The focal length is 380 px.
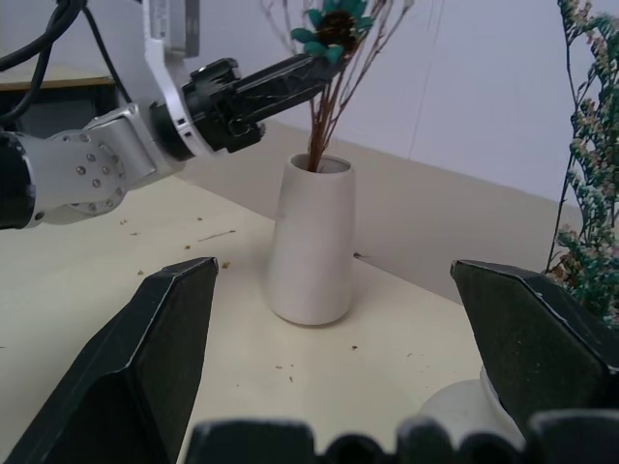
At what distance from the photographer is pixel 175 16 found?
0.231 metres

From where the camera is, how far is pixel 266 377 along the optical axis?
11.61 inches

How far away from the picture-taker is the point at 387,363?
1.045ft

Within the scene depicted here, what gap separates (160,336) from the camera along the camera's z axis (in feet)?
0.216

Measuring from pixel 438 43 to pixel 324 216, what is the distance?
525mm

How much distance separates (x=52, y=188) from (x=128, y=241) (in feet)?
0.763

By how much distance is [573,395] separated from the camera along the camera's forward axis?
0.063 metres

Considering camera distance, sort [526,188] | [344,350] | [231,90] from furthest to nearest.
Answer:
1. [526,188]
2. [344,350]
3. [231,90]

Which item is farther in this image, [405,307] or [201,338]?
[405,307]

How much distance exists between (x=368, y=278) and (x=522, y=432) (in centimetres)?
34.5

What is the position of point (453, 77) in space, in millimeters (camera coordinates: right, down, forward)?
(258, -268, 659)

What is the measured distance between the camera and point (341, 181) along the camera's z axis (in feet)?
0.949

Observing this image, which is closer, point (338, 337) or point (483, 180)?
point (338, 337)

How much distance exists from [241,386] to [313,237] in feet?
0.413

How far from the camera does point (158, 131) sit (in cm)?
26.3

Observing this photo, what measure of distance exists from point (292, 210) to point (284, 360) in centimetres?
12.3

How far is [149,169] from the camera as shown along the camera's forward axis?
268 mm

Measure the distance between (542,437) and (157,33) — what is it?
0.863 feet

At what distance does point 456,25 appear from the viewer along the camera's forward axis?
2.069 ft

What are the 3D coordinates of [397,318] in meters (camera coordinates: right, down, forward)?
(0.090, 0.084, 0.369)

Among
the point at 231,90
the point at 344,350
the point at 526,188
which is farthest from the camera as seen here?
the point at 526,188

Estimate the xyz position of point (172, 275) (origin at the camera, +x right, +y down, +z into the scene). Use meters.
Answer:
(-0.027, 0.009, 0.077)
